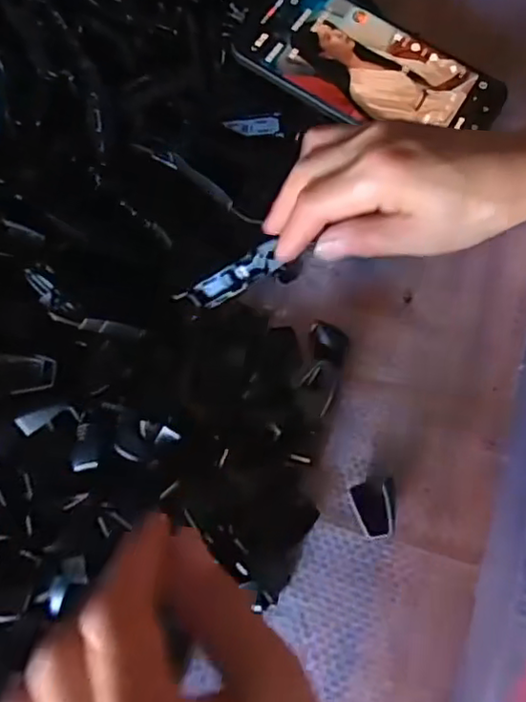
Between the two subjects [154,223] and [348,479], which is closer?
[348,479]

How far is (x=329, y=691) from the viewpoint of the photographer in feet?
0.967

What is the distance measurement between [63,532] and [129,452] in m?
0.040

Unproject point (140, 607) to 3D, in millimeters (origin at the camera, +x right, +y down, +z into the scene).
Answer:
(-34, 74, 230)

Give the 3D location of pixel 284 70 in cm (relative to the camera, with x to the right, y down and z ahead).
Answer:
(1.2, -17.2, 34.9)

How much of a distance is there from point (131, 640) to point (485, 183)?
0.204 metres

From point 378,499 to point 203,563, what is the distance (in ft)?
0.304

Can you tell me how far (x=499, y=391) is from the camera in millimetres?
309

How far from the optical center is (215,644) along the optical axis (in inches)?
9.11

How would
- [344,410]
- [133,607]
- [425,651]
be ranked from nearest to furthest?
1. [133,607]
2. [425,651]
3. [344,410]

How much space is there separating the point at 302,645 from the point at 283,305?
153 millimetres

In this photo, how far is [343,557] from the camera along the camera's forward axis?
30.8 cm

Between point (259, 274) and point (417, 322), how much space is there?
3.49 inches

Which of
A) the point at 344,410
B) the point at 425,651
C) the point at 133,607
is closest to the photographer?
the point at 133,607

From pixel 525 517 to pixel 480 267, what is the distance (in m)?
0.122

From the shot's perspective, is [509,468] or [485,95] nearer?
[509,468]

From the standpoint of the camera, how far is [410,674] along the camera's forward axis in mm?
288

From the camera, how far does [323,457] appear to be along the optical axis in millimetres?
321

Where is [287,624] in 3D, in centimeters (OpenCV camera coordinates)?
(1.6, 11.2, 30.9)

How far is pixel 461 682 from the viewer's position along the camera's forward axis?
0.950 feet

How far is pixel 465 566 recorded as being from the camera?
29.3cm

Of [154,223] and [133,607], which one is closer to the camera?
[133,607]

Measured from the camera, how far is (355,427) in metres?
0.321
